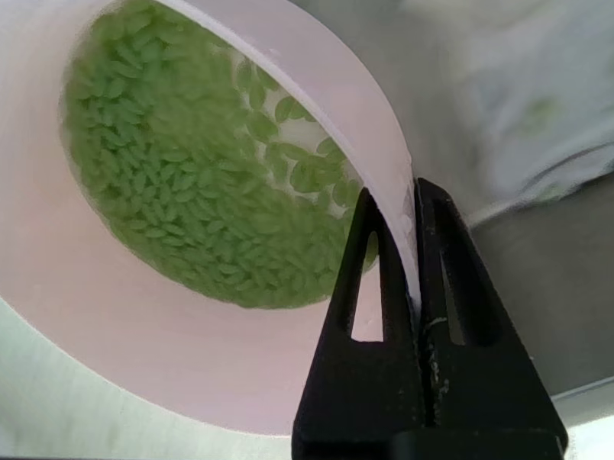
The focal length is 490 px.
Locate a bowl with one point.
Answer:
(119, 191)

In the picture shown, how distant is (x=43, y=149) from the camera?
7.07 inches

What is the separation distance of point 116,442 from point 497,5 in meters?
0.422

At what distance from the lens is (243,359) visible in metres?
0.192

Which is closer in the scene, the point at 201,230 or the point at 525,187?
the point at 201,230

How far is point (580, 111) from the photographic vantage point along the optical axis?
34.9 cm

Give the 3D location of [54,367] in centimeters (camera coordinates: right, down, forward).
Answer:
(-17.3, 9.4, 36.0)

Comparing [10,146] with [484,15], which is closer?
[10,146]

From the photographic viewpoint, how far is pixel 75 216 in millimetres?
193

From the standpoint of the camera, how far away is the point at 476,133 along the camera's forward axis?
38.6 cm

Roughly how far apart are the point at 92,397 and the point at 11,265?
0.715ft

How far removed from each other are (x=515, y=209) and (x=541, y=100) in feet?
0.300

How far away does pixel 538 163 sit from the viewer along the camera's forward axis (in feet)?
1.216

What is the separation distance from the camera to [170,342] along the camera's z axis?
196 mm

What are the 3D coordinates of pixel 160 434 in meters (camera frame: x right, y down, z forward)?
(-0.102, 0.143, 0.362)

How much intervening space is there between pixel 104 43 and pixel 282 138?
0.062 metres

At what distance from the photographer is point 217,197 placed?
7.05 inches
